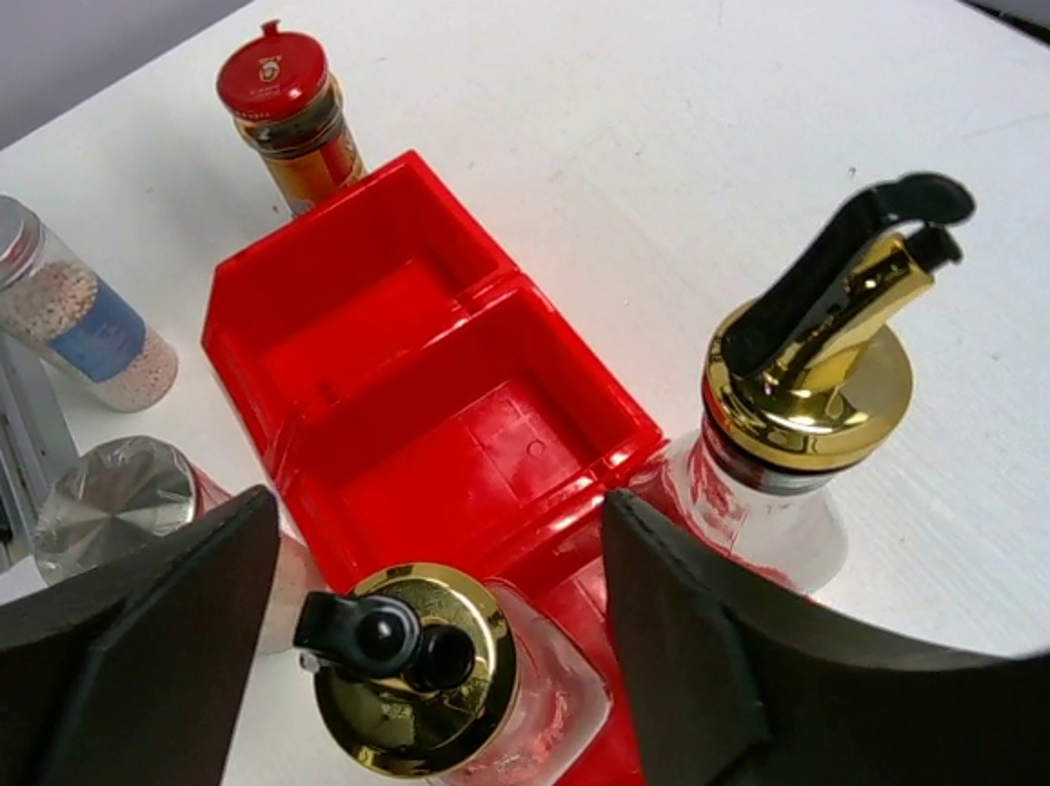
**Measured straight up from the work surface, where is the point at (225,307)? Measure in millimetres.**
56

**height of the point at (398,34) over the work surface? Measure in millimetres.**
0

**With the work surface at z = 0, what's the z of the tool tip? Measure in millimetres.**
251

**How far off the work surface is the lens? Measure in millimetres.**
390

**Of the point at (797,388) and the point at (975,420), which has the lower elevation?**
point at (975,420)

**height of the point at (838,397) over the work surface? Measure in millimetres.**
270

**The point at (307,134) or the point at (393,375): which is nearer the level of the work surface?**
point at (393,375)

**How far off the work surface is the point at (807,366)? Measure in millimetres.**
278

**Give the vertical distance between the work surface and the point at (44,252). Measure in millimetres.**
132

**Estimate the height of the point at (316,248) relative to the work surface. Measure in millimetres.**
59

